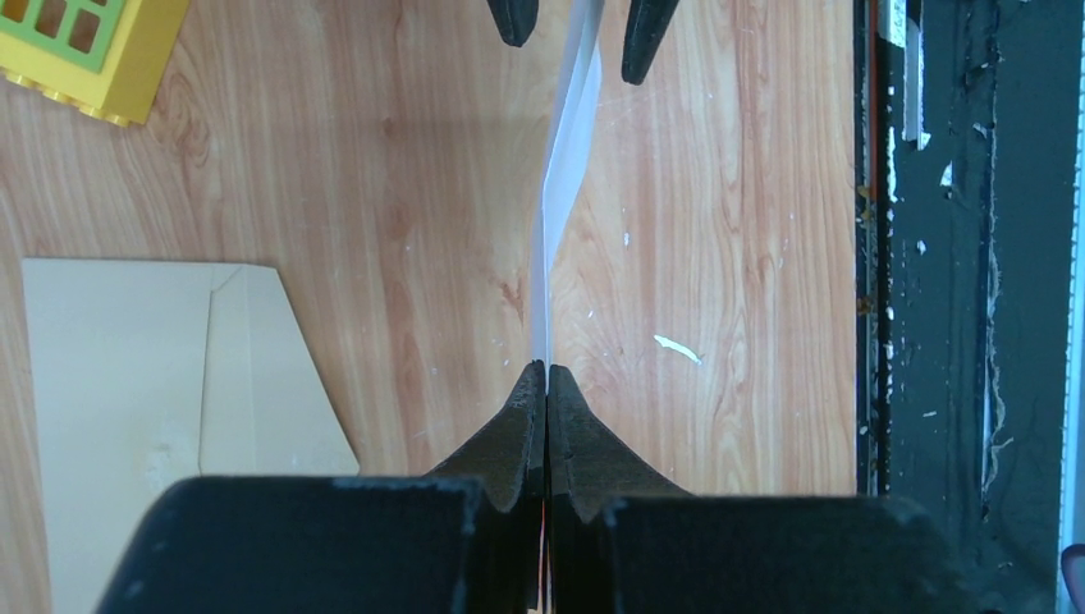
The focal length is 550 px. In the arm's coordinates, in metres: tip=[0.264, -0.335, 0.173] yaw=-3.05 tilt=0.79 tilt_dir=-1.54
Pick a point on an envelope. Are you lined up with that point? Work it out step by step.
Envelope: at (178, 390)
Where the gripper would land if lowered straight down: (532, 314)
Error right in the image ≈ -0.191 m
Error up in the image ≈ -0.041 m
Image right, in the arm's axes = (cos(yaw), sin(yaw)) = (cos(-3.05), sin(-3.05)) = (-0.996, -0.091)
Image up, in the arm's axes = (-sin(yaw), cos(yaw)) = (0.091, -0.996)
Move = error right × image right + error up × image up = -0.191 × (-0.996, -0.091) + (-0.041) × (0.091, -0.996) = (0.187, 0.058) m
Goal = tip + move = (0.264, -0.335) + (0.187, 0.058) = (0.451, -0.277) m
Distance to move = √(0.187² + 0.058²) = 0.196 m
Lined up (within 0.02 m)? 0.196 ≥ 0.02, so no
